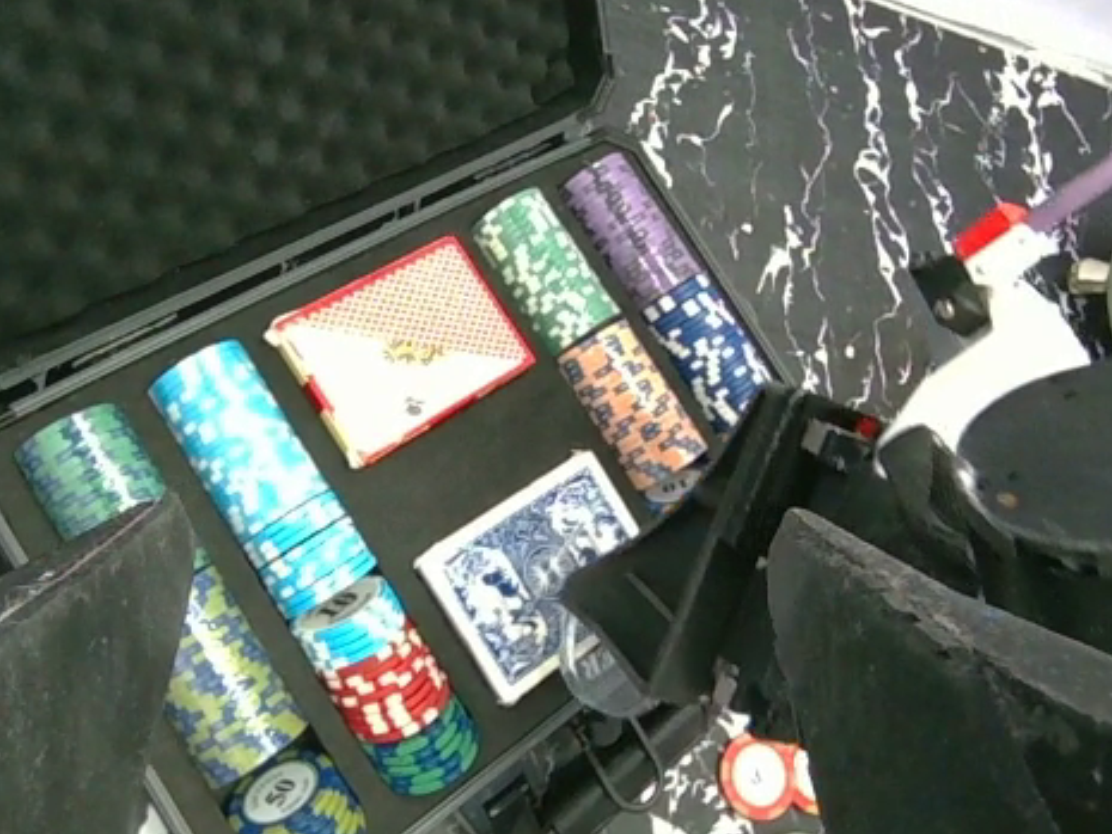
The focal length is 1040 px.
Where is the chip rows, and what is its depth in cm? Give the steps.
Position in the image: (637, 407)
Opposite edges: (598, 429), (669, 385)
Span in pixels = √((669 - 598)² + (429 - 385)²) = 84 px
Real span ≈ 3.6 cm
Distance from the camera = focal length · real span / span in pixels = 1040 · 3.6 / 84 = 44.6 cm
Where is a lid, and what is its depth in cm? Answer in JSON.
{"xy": [115, 60], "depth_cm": 37.0}
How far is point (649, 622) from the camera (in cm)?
32.5
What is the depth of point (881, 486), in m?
0.280
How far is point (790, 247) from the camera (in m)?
0.588
